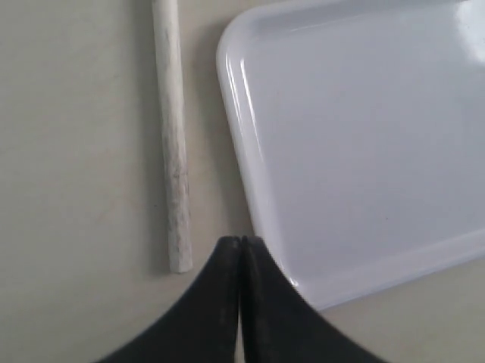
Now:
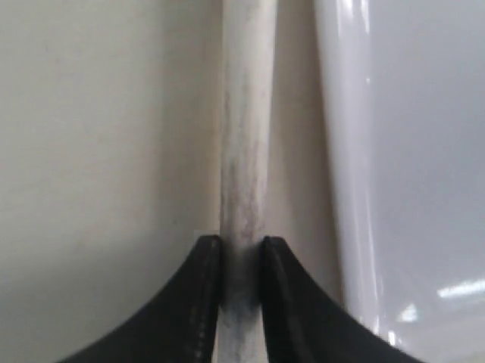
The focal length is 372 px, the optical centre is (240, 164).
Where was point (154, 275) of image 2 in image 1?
[143, 238]
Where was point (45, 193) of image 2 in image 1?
[84, 187]
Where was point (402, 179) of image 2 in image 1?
[285, 177]
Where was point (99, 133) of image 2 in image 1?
[114, 153]
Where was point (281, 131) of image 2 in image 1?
[213, 151]
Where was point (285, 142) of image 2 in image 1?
[216, 157]
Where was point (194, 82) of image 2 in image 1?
[164, 126]
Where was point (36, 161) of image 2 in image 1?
[81, 169]
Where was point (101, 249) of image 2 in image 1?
[113, 221]
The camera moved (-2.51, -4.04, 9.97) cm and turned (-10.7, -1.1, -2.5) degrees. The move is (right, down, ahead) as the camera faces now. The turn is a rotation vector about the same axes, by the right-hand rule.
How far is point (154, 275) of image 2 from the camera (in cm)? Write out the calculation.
Same point in image 1: (143, 238)
Lens distortion: small
With the camera's turn undone = (143, 238) rotated by (10.7, 1.1, 2.5) degrees = (151, 163)
Disparity in y = 163 - 275 = -112 px
Pixels from centre = 163 - 164 = -1 px
Depth = (focal length × move down - pixels from centre × move ahead) / disparity = (372 × (-4.04) - (-1) × 9.97) / (-112) = (-1502.88 - (-9.97)) / (-112) = -1492.91 / (-112) = 13.3 cm
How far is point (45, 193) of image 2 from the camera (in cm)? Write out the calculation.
Same point in image 1: (84, 187)
Lens distortion: small
With the camera's turn undone = (84, 187) rotated by (10.7, 1.1, 2.5) degrees = (92, 111)
Disparity in y = 111 - 193 = -82 px
Pixels from centre = 111 - 164 = -53 px
Depth = (focal length × move down - pixels from centre × move ahead) / disparity = (372 × (-4.04) - (-53) × 9.97) / (-82) = (-1502.88 - (-528.41)) / (-82) = -974.47 / (-82) = 11.9 cm
